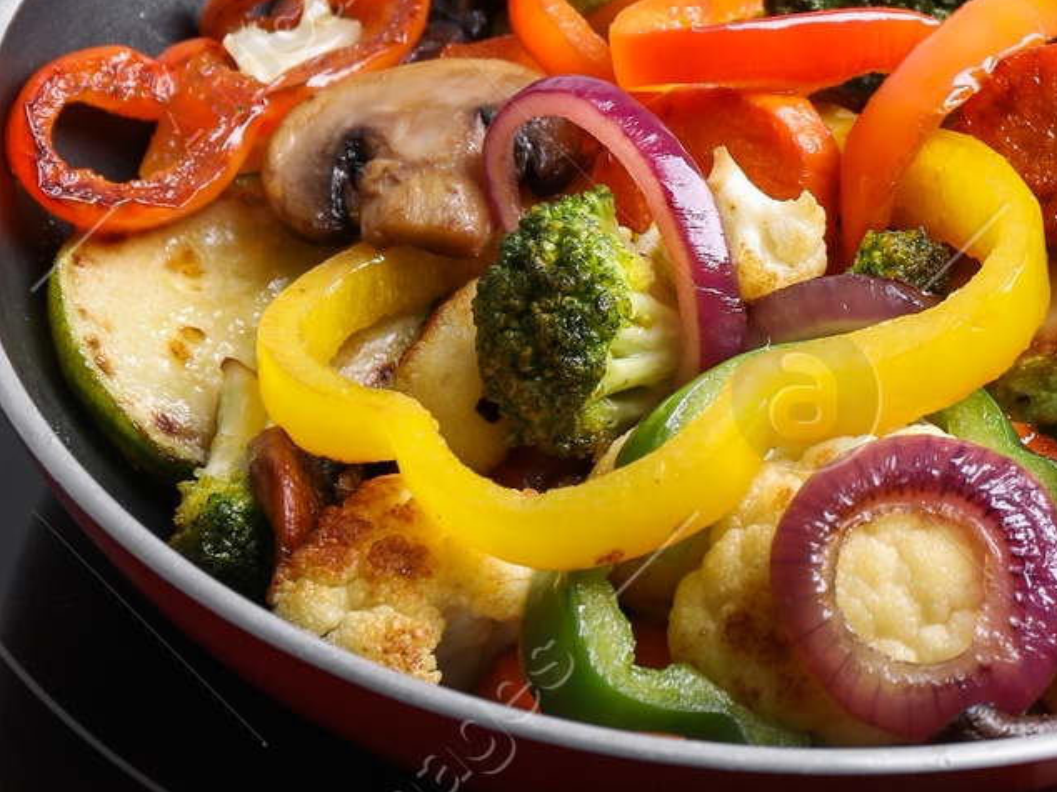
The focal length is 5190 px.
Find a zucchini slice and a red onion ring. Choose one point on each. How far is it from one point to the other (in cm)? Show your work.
Zucchini slice: at (167, 324), depth ≈ 67.1 cm
Red onion ring: at (1007, 584), depth ≈ 62.6 cm
Difference in the image plane ≈ 11.4 cm
Depth difference = 67.1 − 62.6 = 4.5 cm
Straight-line distance = √(difference in the image plane² + depth difference²) = √(11.4² + 4.5²) = 12.3 cm
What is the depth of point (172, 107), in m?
0.70
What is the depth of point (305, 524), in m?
0.64
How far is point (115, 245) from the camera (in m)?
0.68
